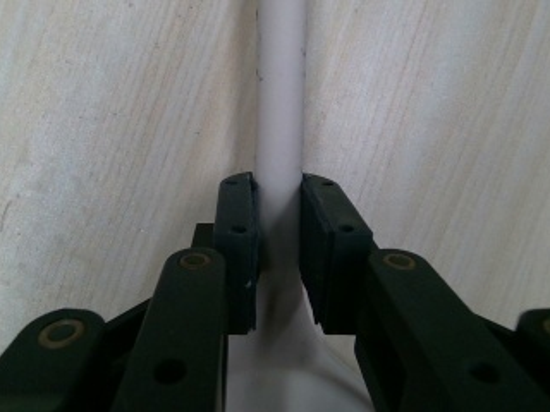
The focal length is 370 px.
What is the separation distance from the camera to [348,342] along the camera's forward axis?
4.40 inches

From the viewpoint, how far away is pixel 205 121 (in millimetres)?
115

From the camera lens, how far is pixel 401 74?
0.12m

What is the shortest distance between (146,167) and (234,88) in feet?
0.12

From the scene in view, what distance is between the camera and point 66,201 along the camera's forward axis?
0.359 feet

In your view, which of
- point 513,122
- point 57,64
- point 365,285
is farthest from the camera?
point 513,122

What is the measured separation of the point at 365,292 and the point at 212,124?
0.224ft

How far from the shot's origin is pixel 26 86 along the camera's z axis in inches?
4.19

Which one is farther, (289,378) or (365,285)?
(289,378)

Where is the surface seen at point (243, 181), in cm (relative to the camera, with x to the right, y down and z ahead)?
(-0.8, -0.7, 9.7)

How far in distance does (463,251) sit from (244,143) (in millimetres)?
81

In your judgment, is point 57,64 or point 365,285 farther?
point 57,64

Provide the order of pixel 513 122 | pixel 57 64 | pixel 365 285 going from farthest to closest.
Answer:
pixel 513 122 → pixel 57 64 → pixel 365 285

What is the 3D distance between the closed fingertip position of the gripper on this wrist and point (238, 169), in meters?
0.02

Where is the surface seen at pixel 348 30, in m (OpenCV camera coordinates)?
(0.023, -0.056, 0.120)

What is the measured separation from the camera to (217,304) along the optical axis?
0.06m

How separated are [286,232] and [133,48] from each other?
0.07 meters

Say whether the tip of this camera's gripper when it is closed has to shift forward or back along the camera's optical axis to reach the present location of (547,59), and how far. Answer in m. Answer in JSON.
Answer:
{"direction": "forward", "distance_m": 0.018}

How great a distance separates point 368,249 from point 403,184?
0.05 metres

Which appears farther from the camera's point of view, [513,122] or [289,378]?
[513,122]

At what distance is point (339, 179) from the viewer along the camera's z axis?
0.400 feet

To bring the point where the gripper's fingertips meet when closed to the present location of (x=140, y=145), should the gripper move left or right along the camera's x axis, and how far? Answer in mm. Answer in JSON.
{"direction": "left", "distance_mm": 44}

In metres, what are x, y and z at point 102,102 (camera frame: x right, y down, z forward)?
(-0.053, -0.032, 0.110)

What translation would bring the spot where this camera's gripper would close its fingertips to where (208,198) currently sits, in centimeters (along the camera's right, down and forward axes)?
(-2.3, -0.4, 0.4)

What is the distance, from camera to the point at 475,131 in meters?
0.13

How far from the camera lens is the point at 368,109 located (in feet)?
0.40
